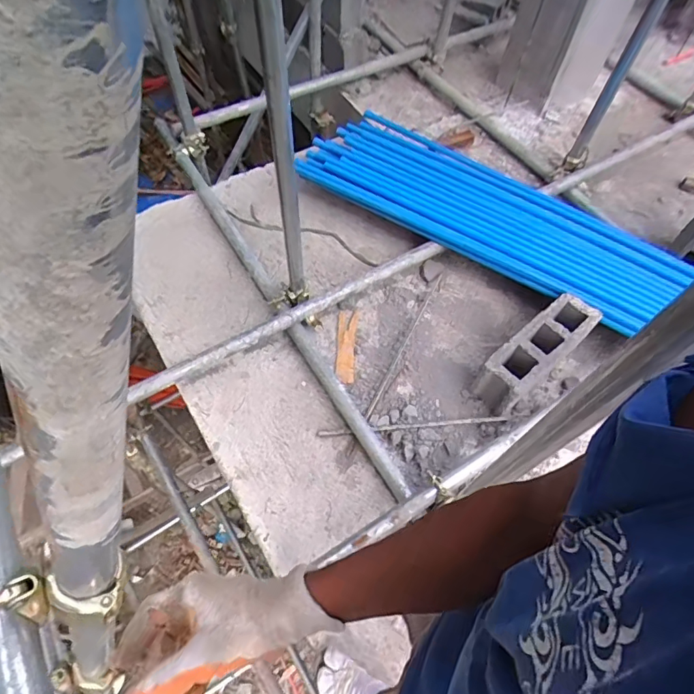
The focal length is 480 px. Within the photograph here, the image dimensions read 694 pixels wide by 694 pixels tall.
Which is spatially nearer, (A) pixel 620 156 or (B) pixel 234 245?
(B) pixel 234 245

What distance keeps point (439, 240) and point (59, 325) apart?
4.906 feet

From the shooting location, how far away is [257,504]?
49.86 inches

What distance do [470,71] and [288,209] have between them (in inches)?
58.79

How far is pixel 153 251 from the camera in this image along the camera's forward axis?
163.2cm

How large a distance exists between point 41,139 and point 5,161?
0.011 meters

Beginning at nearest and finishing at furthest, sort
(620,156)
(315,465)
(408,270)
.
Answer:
1. (315,465)
2. (408,270)
3. (620,156)

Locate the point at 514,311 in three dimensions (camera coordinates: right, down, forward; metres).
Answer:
(0.558, -0.117, 1.598)

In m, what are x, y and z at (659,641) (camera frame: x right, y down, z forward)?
(0.117, 0.111, 0.180)

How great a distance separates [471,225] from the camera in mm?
1551

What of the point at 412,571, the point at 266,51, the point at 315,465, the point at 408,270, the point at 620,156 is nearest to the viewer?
the point at 412,571

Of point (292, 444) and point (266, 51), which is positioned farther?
point (292, 444)

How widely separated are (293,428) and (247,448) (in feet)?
0.453

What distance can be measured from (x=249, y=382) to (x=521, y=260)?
0.922m

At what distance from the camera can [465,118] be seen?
192.4 cm

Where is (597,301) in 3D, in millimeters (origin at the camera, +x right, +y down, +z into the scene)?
(746, -135, 1428)

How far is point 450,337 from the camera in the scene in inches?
60.85

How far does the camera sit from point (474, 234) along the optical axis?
153.4 cm

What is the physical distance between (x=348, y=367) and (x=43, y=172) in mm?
1352

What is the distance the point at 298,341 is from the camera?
1.459 m

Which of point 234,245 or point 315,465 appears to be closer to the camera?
point 315,465

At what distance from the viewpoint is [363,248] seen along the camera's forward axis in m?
1.666

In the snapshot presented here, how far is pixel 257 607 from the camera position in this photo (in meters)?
0.377
